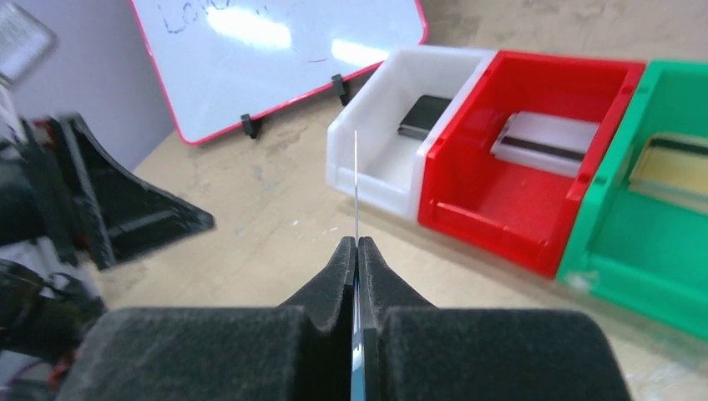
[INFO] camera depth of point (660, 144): 29.7 centimeters
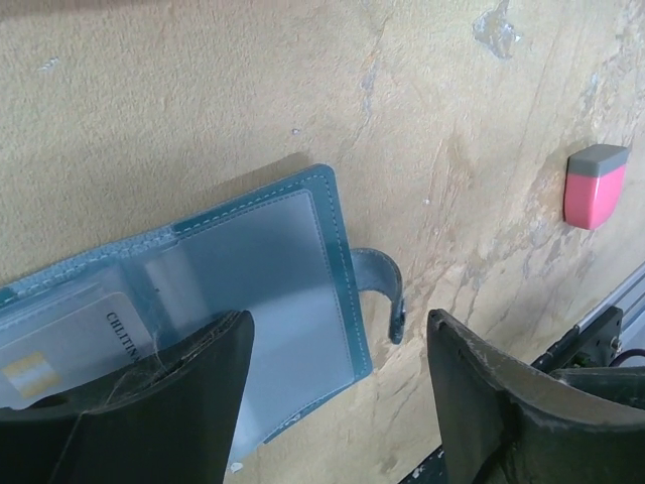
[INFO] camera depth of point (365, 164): 17.7 centimeters
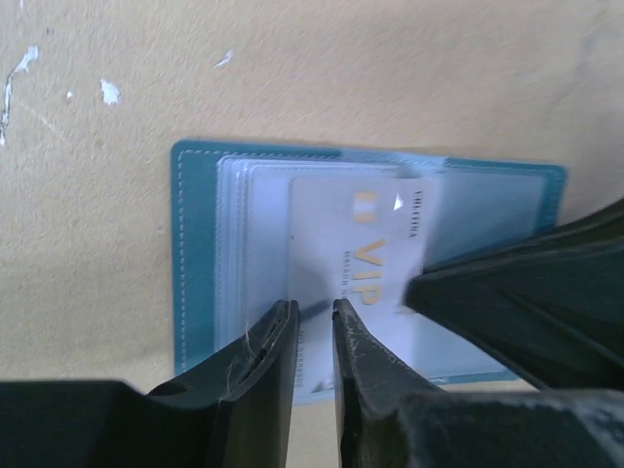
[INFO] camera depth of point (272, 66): 14.2 centimeters
